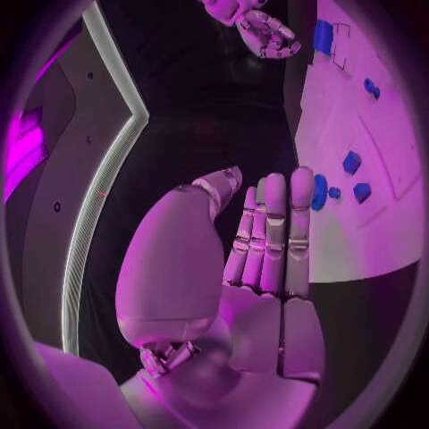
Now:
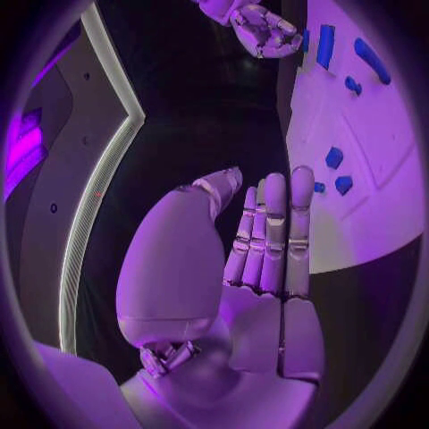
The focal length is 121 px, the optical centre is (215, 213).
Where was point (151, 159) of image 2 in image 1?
[155, 159]
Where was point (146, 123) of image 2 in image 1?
[150, 123]
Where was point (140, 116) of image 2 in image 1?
[144, 115]
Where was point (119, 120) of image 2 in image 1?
[123, 119]
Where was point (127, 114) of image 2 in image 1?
[131, 113]
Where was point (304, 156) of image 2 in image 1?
[316, 159]
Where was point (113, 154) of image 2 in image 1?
[116, 153]
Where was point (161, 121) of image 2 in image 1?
[165, 120]
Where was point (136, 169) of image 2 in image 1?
[139, 169]
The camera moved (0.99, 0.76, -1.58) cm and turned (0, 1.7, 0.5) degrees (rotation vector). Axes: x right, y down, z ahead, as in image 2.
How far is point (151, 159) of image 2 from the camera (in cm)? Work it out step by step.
Match in image 1: (155, 159)
Lens distortion: too large to triangulate
Depth ≈ 89.3 cm
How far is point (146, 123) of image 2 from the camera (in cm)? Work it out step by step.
Match in image 1: (150, 123)
Lens distortion: too large to triangulate
Depth ≈ 115.4 cm
